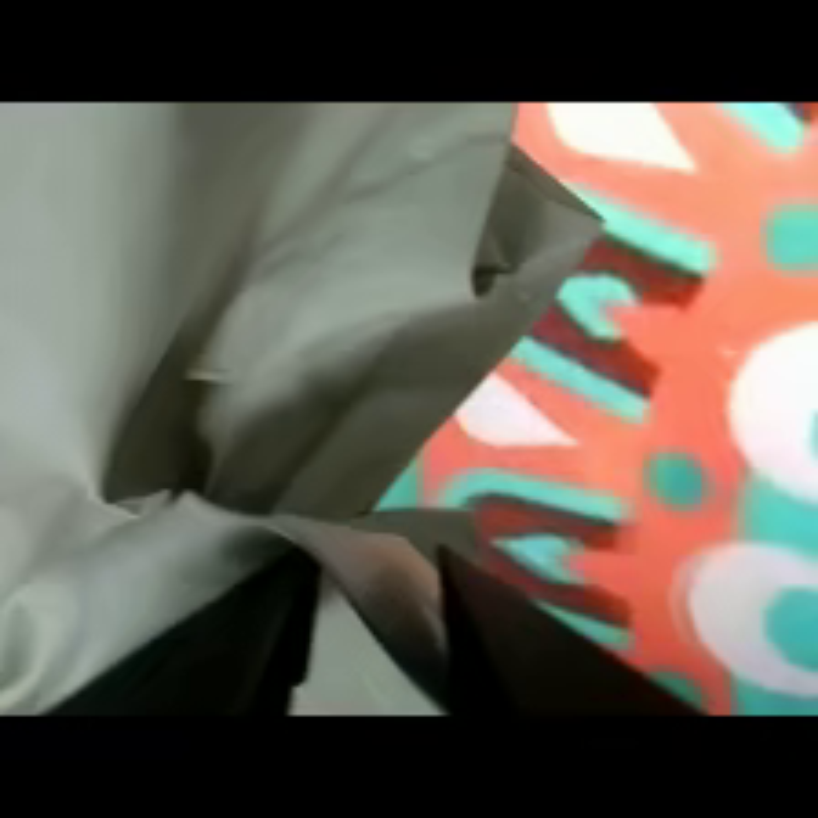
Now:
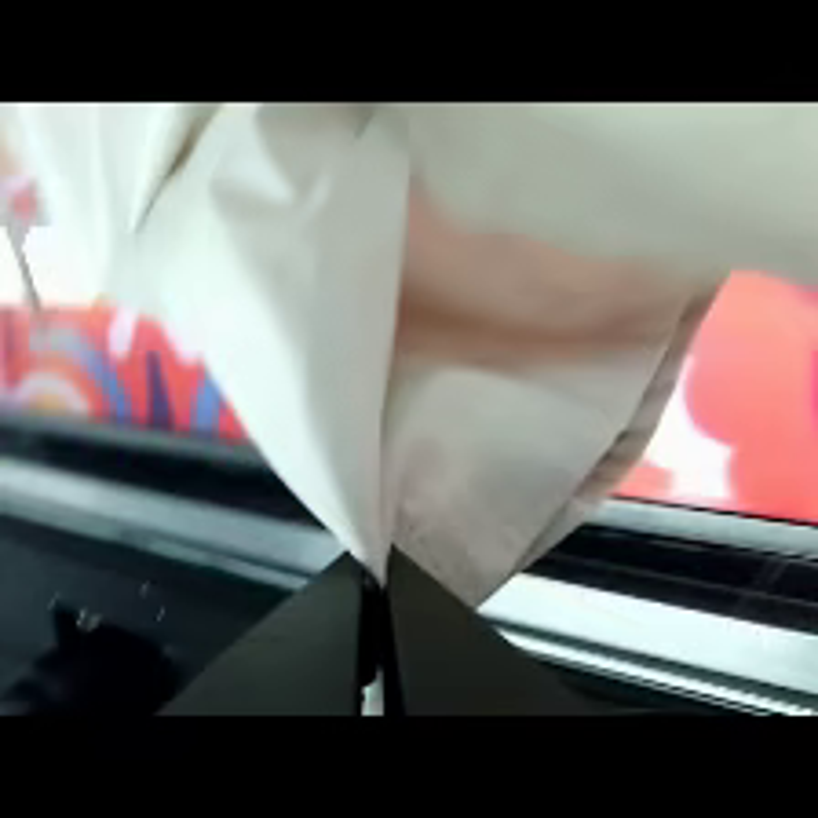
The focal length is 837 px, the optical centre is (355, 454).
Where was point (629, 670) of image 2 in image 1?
out of view
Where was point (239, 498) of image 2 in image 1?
out of view
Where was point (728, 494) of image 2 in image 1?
out of view
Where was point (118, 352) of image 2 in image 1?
out of view
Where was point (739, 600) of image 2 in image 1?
out of view
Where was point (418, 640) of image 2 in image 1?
on the gripper
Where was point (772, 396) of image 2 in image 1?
out of view
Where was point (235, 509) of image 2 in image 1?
out of view
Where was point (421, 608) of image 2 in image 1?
on the gripper
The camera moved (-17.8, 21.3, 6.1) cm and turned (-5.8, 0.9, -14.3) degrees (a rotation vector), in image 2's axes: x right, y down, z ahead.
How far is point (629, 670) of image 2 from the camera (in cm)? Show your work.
Same point in image 1: out of view, so can't triangulate
Depth by eye ≈ 38.4 cm
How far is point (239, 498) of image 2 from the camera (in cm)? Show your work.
Same point in image 1: out of view, so can't triangulate
Depth by eye ≈ 52.2 cm
